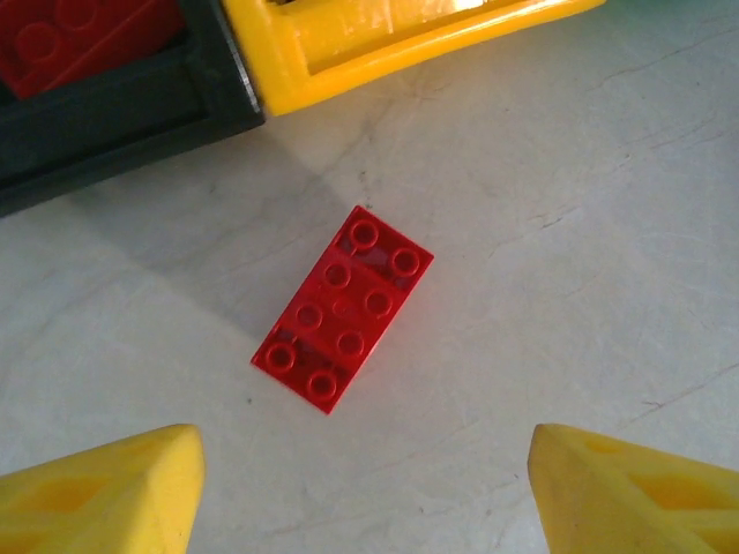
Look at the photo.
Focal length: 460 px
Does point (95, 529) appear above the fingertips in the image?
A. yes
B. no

B

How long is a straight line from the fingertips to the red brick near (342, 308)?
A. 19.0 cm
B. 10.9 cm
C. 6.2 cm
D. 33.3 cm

C

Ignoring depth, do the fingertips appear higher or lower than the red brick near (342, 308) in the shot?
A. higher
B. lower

B

